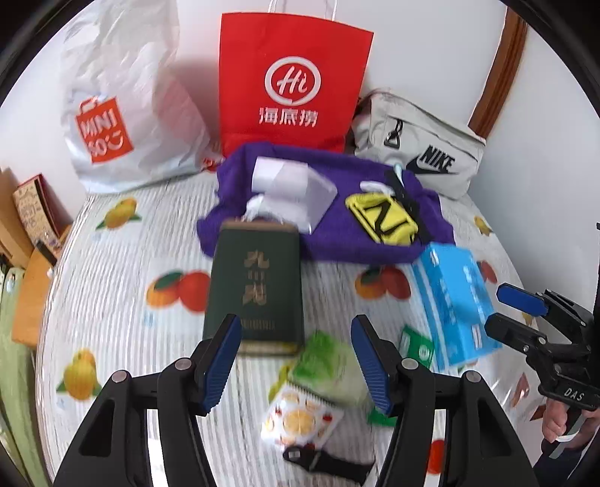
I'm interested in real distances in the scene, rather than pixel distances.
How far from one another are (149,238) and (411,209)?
38.8 centimetres

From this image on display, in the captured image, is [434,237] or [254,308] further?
[434,237]

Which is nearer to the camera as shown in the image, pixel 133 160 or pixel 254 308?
pixel 254 308

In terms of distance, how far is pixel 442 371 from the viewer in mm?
212

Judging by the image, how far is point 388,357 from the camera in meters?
0.079

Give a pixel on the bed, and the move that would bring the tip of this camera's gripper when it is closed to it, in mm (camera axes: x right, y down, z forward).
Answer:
[113,262], offset (-241, -32, 103)

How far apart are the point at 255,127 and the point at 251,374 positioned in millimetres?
362

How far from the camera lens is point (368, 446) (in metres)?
0.165

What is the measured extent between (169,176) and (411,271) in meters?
0.397

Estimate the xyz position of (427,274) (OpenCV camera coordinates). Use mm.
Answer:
(171, 18, 266)

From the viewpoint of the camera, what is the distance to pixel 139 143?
0.744 feet

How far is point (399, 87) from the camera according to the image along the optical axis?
397mm

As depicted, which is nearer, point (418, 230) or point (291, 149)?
point (418, 230)

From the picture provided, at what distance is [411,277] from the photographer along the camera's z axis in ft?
0.966

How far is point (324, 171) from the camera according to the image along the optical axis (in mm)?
389

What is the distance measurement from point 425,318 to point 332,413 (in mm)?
171

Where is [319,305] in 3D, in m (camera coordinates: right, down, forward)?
(0.026, 0.050, 0.252)

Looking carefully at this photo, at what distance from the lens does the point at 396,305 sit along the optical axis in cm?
26.7
